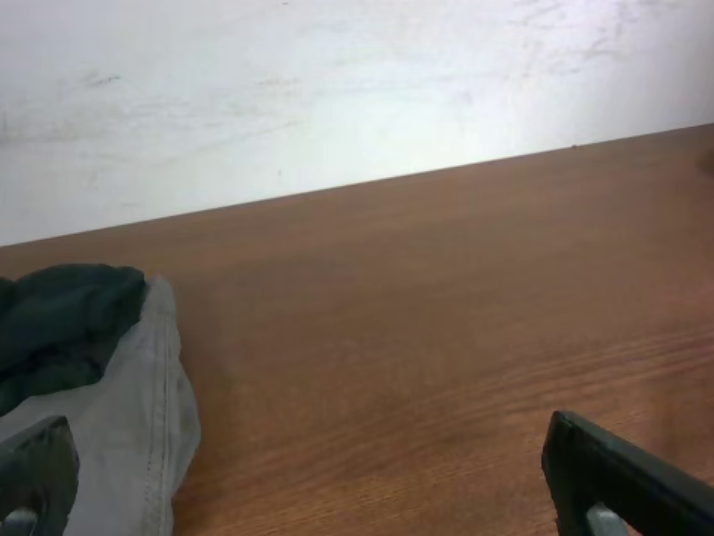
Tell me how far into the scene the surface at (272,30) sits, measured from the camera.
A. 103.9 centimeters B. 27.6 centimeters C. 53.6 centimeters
C.
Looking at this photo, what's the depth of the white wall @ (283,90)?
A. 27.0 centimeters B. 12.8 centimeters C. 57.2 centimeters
C.
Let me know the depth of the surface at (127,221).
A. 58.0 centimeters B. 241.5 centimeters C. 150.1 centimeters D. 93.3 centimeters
A.
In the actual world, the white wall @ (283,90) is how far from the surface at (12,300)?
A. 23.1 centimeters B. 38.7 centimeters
B.
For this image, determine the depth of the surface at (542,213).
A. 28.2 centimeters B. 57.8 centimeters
B.
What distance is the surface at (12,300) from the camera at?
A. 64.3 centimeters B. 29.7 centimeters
B.
